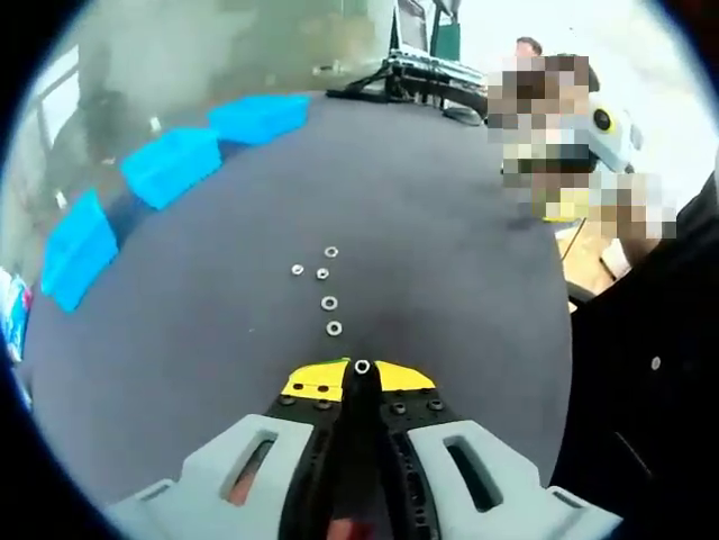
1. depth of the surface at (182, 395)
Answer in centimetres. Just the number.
9.2
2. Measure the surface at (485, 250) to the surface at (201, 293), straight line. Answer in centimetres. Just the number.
23.0
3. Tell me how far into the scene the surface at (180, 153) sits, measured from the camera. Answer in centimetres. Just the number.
18.9
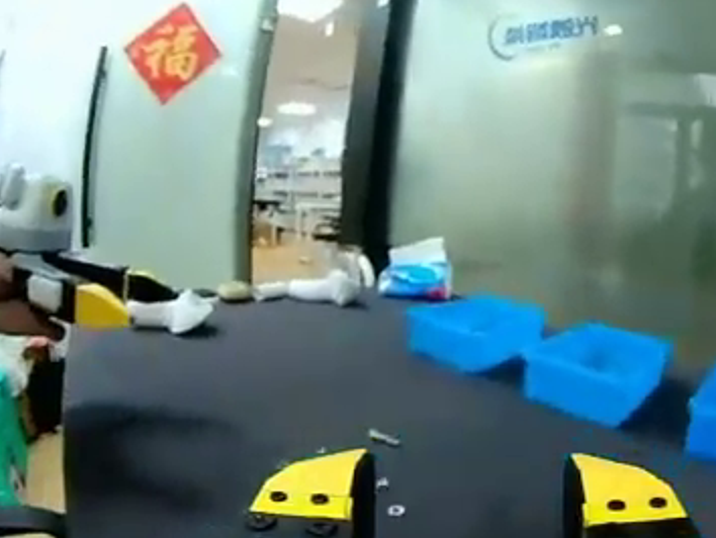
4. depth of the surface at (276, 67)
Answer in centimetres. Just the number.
173.8
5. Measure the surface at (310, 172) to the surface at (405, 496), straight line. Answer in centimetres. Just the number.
176.6
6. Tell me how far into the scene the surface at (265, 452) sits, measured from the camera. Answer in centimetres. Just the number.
30.8
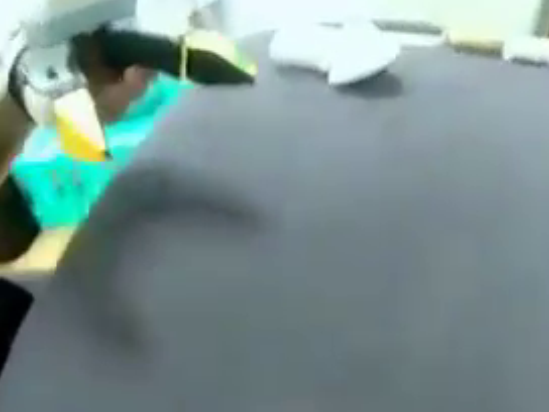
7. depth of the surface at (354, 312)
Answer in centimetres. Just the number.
19.4
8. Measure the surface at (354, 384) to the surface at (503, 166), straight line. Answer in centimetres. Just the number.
19.0
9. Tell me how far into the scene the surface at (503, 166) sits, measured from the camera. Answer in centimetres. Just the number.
26.5
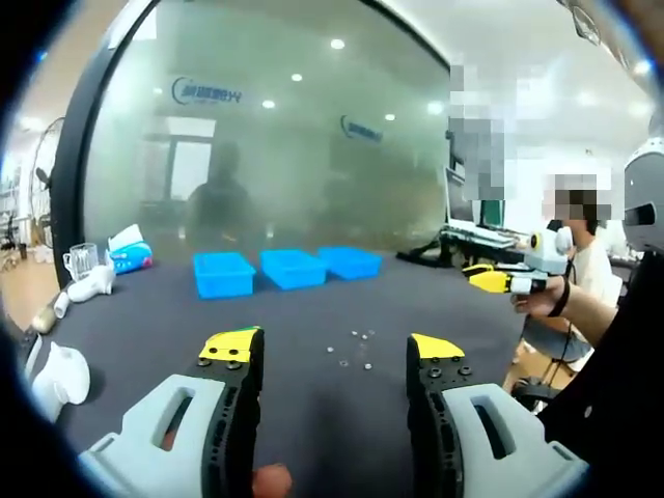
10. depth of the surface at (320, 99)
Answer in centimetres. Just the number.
70.9
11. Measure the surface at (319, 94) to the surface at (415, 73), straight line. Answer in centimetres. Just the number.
77.9
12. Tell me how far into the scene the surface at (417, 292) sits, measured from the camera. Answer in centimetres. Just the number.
50.4
